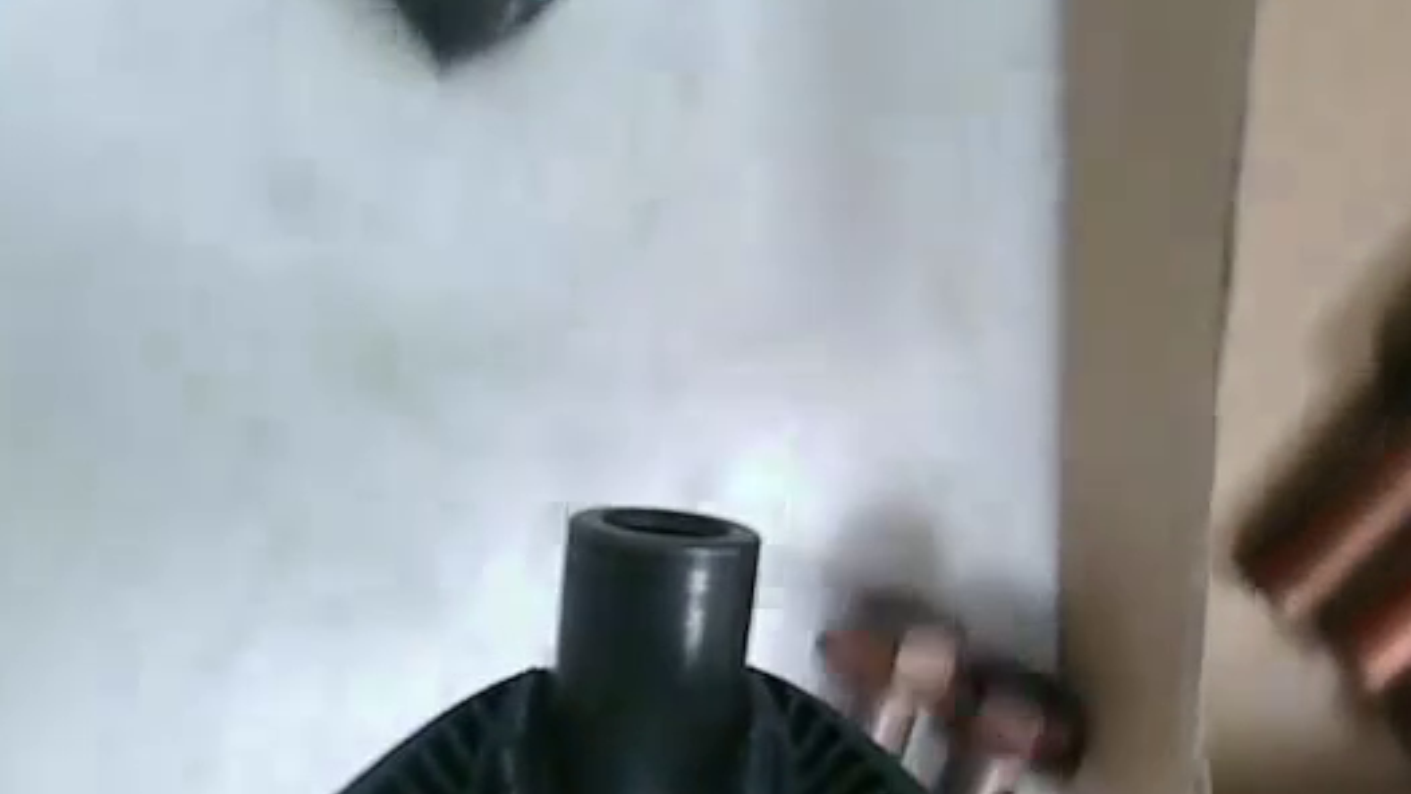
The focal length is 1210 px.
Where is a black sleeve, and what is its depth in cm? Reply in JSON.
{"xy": [658, 604], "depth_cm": 11.3}
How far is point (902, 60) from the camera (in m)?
0.141
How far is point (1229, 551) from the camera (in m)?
0.160
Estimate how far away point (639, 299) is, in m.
0.146
